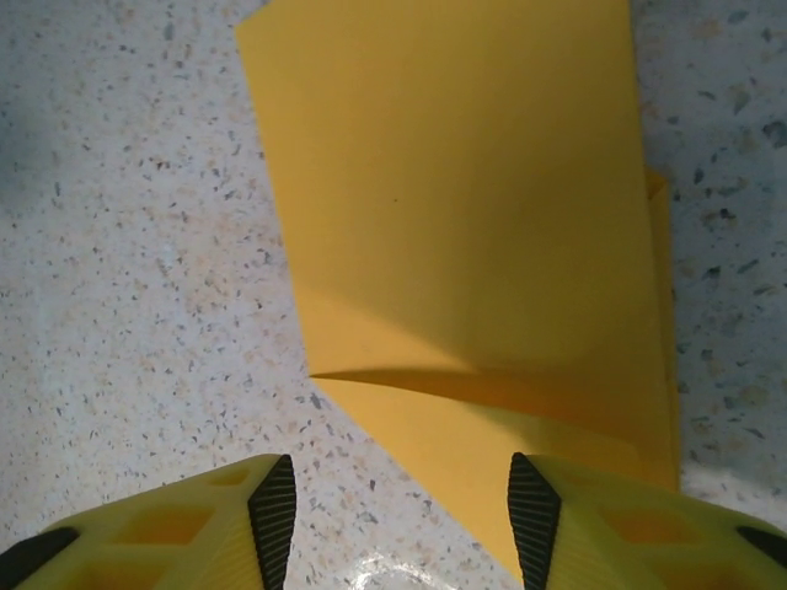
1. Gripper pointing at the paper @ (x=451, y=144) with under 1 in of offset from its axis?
Nope.
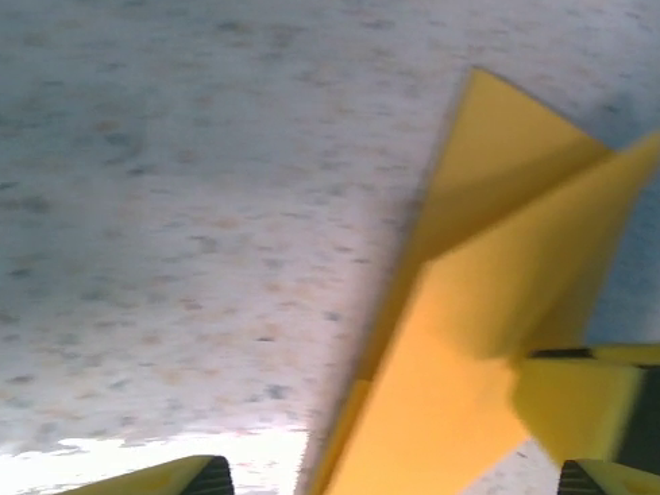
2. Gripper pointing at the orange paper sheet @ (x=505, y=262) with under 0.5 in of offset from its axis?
Nope.
